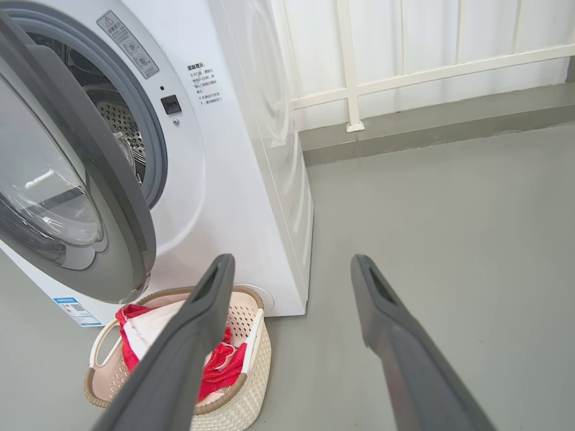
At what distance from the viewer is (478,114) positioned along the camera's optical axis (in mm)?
1166

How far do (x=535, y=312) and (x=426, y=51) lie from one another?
1.066 meters

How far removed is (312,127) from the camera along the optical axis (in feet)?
4.693

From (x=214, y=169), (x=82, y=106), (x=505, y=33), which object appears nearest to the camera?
(x=82, y=106)

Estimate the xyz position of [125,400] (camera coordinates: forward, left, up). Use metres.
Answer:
(0.057, 0.034, -0.038)

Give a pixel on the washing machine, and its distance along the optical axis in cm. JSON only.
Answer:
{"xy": [236, 179], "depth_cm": 44.7}

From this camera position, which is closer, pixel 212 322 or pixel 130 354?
pixel 212 322

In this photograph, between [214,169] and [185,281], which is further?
[185,281]

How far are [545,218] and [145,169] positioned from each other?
0.900 meters

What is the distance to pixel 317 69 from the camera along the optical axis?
128.6 cm

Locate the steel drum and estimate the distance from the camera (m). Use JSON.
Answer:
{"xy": [121, 120], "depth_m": 0.459}

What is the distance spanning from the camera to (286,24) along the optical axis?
1.211m

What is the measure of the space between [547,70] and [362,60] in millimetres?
749

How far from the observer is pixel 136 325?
52.6 cm

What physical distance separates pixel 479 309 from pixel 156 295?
64.6 cm

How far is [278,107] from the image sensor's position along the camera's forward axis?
0.621 meters

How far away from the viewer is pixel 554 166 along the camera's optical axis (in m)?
0.897

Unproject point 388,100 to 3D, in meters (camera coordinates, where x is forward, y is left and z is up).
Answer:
(1.370, -0.450, 0.513)

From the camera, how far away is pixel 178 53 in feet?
1.185
